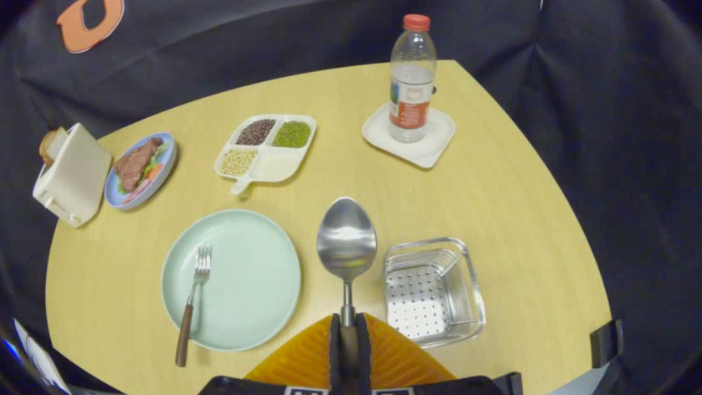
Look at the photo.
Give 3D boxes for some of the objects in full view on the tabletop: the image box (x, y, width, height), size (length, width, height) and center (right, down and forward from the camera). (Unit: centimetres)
1. light green plate: [161, 209, 140, 142], [21.4, 20.0, 2.1], [-16.3, 12.1, 30.5] cm
2. white divided tray: [214, 114, 103, 81], [15.7, 15.3, 1.7], [-13.8, -7.3, 42.7] cm

